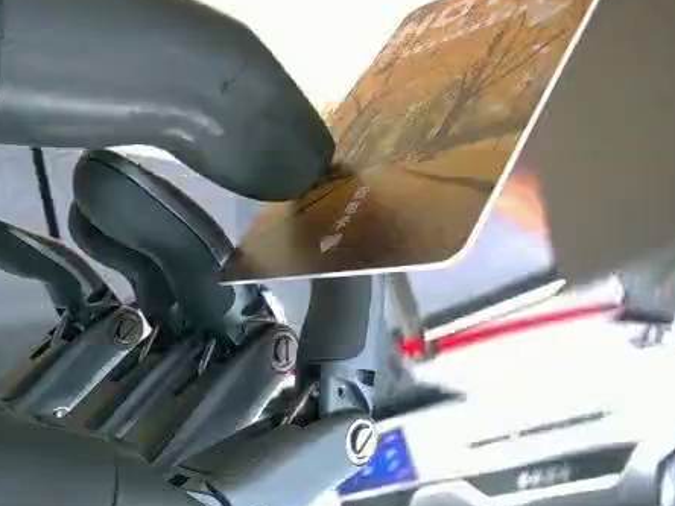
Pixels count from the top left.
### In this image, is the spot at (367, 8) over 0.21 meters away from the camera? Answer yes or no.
Yes

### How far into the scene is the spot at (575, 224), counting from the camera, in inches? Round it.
11 inches

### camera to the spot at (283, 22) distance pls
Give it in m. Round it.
0.45 meters

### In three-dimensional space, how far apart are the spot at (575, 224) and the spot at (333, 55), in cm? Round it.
29 centimeters

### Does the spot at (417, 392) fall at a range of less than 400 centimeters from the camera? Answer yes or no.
Yes

